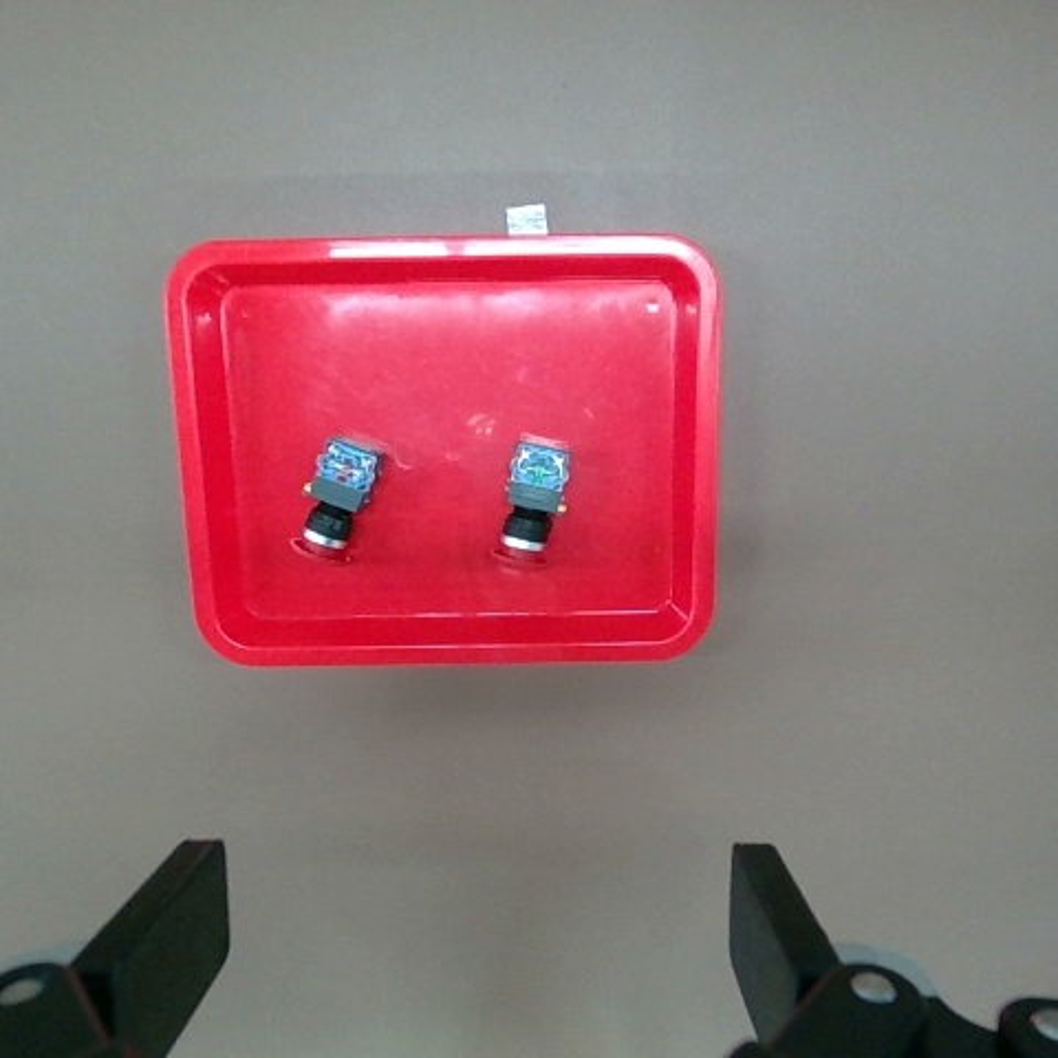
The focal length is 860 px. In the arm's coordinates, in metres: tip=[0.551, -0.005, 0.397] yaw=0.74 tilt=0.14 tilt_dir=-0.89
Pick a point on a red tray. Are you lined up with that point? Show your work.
Red tray: at (437, 351)
Spot straight below the gripper: (523, 504)
Offset right in the image: about -0.052 m
Offset up in the image: about 0.093 m
Image right, in the arm's axes = (cos(yaw), sin(yaw)) = (cos(0.74), sin(0.74)) = (0.738, 0.674)
Image up, in the arm's axes = (-sin(yaw), cos(yaw)) = (-0.674, 0.738)
Move = offset right * image right + offset up * image up = -0.052 * (0.738, 0.674) + 0.093 * (-0.674, 0.738) = (-0.101, 0.034) m
Goal = tip + move = (0.551, -0.005) + (-0.101, 0.034) = (0.450, 0.029) m
Distance to move = sqrt((-0.101)^2 + 0.034^2) = 0.107 m
Lined up (within 0.02 m)? 0.107 >= 0.02, so no
